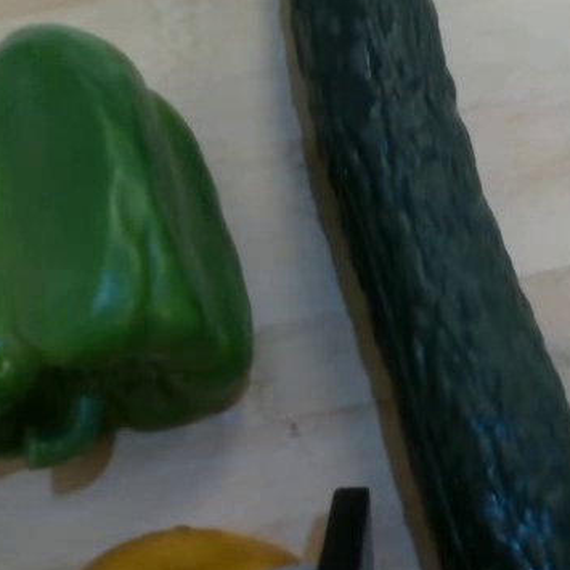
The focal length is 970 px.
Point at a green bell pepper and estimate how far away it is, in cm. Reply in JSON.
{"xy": [57, 244], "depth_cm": 18.4}
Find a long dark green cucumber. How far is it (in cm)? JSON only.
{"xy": [466, 363], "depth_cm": 21.0}
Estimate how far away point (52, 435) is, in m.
0.201
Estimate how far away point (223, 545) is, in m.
0.202
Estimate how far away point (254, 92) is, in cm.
26.3
